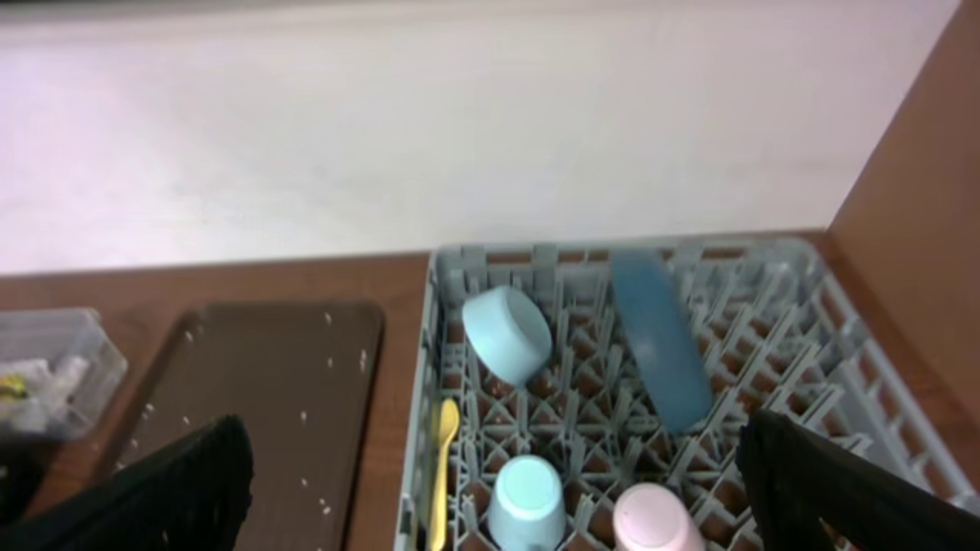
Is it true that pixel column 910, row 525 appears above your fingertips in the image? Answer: No.
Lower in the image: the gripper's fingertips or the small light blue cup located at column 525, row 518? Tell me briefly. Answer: The small light blue cup located at column 525, row 518 is lower in the image.
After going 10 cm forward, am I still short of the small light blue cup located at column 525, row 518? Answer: Yes
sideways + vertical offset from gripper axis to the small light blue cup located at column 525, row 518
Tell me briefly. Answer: Slide 3.2 cm right and 28.7 cm down.
